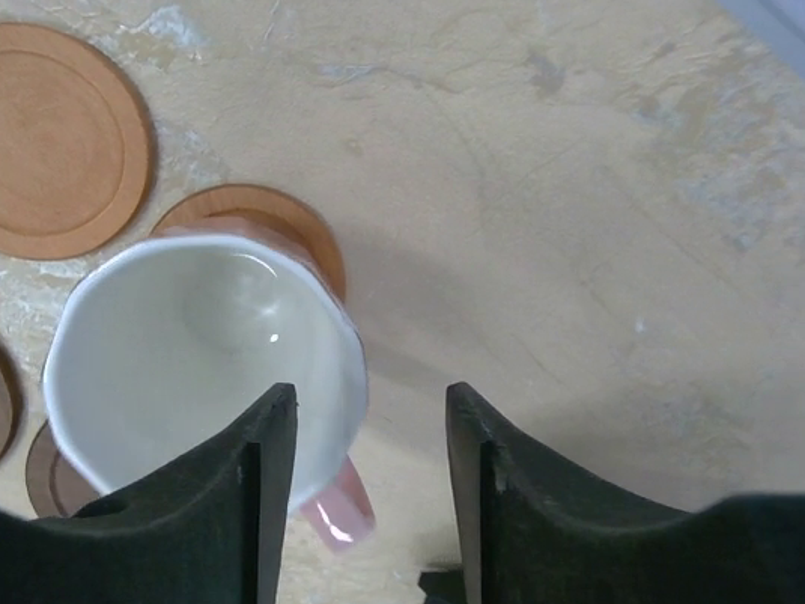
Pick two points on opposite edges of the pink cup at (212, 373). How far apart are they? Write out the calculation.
Physical size ≈ 8.1 cm
Edge pixels: (52, 341), (366, 405)
Apparent size = sqrt((366 - 52)^2 + (405 - 341)^2) = 320 px
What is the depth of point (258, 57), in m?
0.244
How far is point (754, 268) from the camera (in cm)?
31.2
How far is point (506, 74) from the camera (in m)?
0.264
